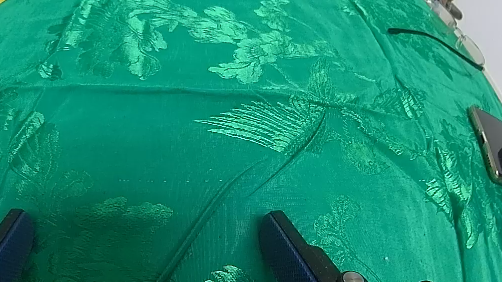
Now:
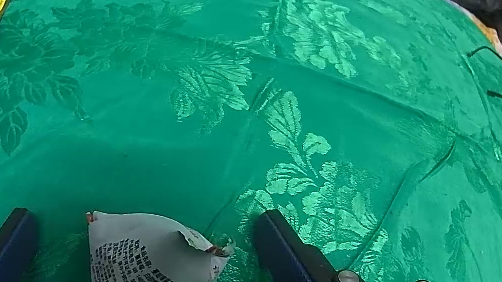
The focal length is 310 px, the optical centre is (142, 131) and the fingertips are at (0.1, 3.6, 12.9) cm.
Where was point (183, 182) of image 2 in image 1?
out of view
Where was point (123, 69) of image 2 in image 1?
out of view
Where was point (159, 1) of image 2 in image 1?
out of view
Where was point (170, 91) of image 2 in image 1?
out of view
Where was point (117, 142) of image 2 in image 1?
out of view
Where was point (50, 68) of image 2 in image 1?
out of view
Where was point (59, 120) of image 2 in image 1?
out of view
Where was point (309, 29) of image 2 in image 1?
[109, 29]
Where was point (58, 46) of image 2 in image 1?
out of view
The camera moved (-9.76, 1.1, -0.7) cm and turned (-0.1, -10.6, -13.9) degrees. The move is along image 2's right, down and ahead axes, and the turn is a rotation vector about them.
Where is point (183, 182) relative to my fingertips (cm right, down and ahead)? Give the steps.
Same point in image 1: out of view, so can't triangulate
Depth by eye ≈ 13.0 cm
Right of the camera = (x - centre x) · depth / focal length = (183 - 142) · 13.0 / 310 = 1.7 cm
Down from the camera = (y - centre y) · depth / focal length = (182 - 131) · 13.0 / 310 = 2.1 cm
Offset = (right, down, depth) - fingertips = (1.7, 2.1, 13.0) - (0.1, 3.6, 12.9) = (1.6, -1.5, 0.1) cm
Between the fingers? maybe
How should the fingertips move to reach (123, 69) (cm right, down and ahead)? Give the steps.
Same point in image 1: out of view, so can't triangulate
Depth by eye ≈ 17.4 cm
Right of the camera = (x - centre x) · depth / focal length = (123 - 142) · 17.4 / 310 = -1.1 cm
Down from the camera = (y - centre y) · depth / focal length = (69 - 131) · 17.4 / 310 = -3.5 cm
Offset = (right, down, depth) - fingertips = (-1.1, -3.5, 17.4) - (0.1, 3.6, 12.9) = (-1.2, -7.1, 4.5) cm
Between the fingers? no
